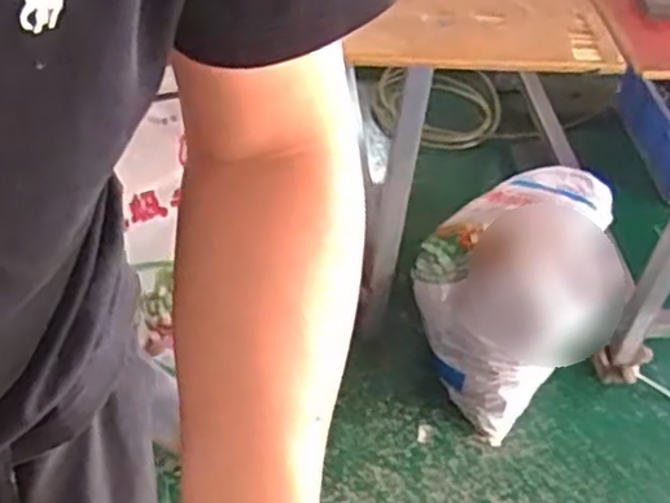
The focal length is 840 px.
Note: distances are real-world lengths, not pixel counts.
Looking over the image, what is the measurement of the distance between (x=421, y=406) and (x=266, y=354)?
1.296 metres

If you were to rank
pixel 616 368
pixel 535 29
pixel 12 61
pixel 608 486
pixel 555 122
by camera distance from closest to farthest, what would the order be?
pixel 12 61
pixel 535 29
pixel 608 486
pixel 616 368
pixel 555 122

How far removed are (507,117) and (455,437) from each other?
1.118 metres

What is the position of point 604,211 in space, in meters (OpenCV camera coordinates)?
(0.563, -0.083, 1.786)

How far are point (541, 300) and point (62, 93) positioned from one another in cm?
145.7

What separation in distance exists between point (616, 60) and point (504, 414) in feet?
2.422

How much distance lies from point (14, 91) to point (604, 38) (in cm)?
108.1

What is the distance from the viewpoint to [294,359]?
1.258 ft

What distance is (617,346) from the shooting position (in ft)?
5.633

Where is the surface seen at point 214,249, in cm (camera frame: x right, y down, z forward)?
(-5.8, -0.1, 40.3)

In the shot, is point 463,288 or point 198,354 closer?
point 198,354

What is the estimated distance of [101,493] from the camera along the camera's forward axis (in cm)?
56.3

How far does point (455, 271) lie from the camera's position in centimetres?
160.5

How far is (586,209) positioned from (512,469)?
566 millimetres

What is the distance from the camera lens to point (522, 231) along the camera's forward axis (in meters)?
1.735

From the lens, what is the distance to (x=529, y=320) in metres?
1.614

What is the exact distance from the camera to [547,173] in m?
1.914

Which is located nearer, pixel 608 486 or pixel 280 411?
pixel 280 411

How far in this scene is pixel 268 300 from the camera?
38.8cm

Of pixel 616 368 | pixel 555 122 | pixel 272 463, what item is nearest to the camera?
pixel 272 463

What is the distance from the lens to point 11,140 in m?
0.281

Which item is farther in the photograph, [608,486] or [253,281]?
[608,486]

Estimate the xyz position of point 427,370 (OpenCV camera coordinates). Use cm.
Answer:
(18.3, 23.6, 168.6)
